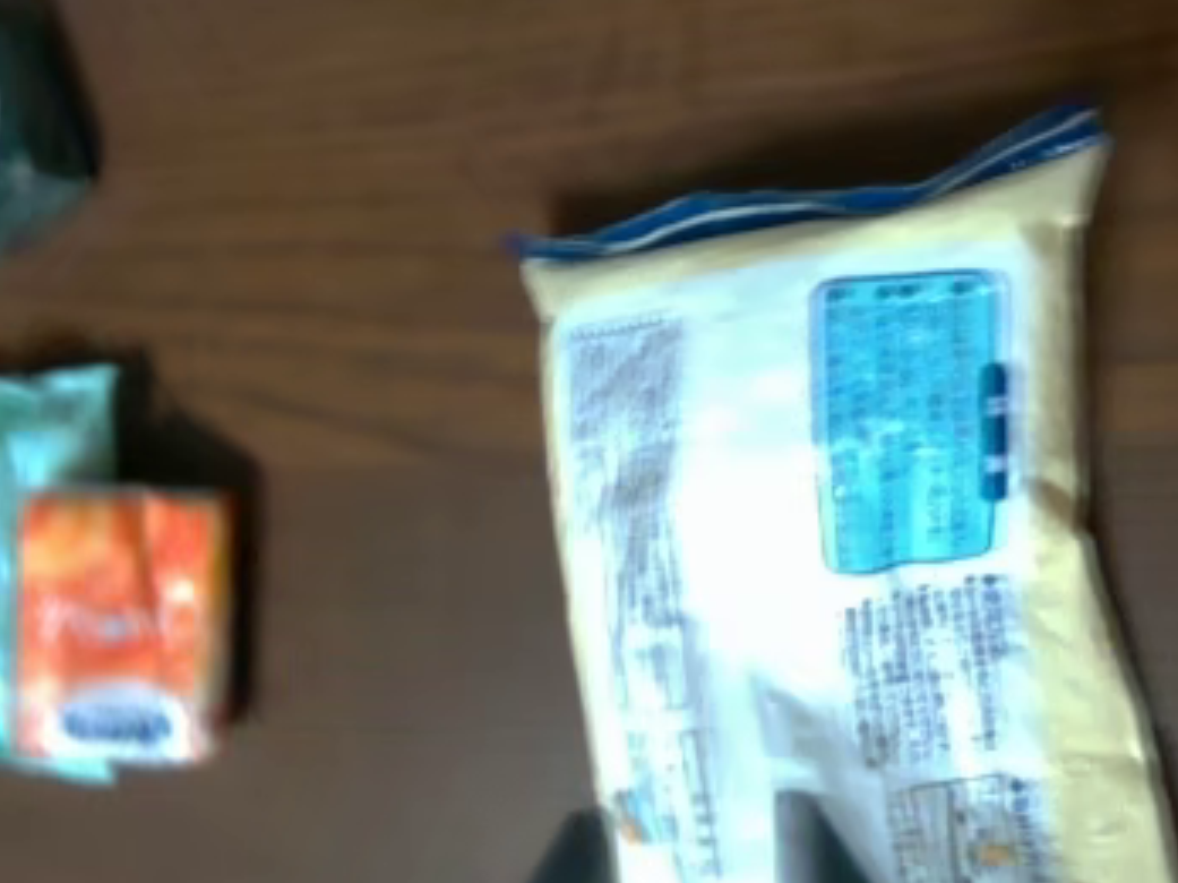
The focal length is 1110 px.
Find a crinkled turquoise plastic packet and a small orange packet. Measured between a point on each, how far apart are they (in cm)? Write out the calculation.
Crinkled turquoise plastic packet: pixel (15, 433), depth: about 31.0 cm
Small orange packet: pixel (120, 545), depth: about 29.1 cm
Gap across the image: about 5.0 cm
Depth gap = 31.0 - 29.1 = 1.9 cm
Total distance = sqrt(gap across the image^2 + depth gap^2) = sqrt(5.0^2 + 1.9^2) = 5.3 cm
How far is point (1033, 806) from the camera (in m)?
0.222
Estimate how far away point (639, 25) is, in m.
0.266
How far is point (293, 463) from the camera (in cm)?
31.2
